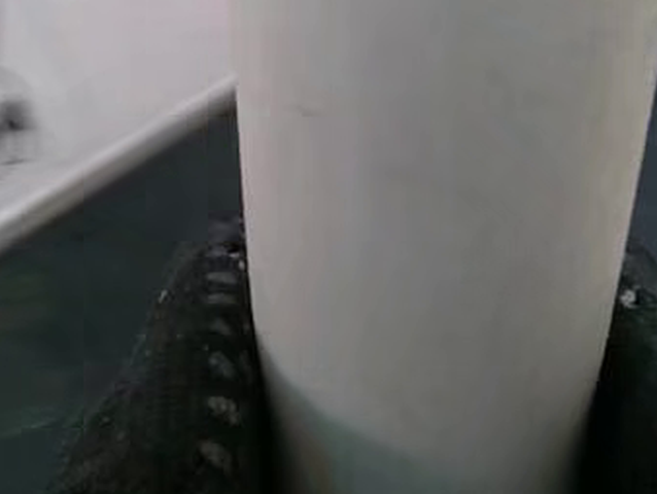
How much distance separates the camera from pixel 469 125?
0.06 m

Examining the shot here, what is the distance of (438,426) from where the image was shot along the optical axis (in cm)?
6.6

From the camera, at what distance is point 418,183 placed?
5.8 cm

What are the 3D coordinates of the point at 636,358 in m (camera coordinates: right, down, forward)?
(0.028, 0.010, 0.071)

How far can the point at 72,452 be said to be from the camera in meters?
0.07

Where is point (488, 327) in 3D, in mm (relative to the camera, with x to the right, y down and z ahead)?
(13, 6, 62)

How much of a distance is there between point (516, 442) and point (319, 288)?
22mm

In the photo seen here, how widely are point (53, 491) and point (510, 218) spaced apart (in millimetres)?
41

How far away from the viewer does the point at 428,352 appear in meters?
0.06

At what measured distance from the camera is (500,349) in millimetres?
63

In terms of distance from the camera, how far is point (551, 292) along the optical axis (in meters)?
0.06

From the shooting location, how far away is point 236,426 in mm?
66

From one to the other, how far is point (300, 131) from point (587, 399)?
0.04m

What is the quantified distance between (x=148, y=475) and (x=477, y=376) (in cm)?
2.7

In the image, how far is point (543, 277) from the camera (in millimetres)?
61

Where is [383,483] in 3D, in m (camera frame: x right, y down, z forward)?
(0.005, 0.020, 0.069)
